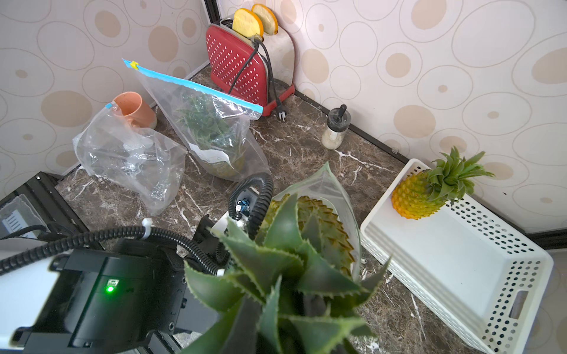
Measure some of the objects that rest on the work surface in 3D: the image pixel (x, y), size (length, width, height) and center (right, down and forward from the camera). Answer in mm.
1. clear plastic bag: [146, 162], [289, 166, 140], [-394, -39, 530] mm
2. glass jar: [338, 121], [60, 54, 134], [150, -127, 580] mm

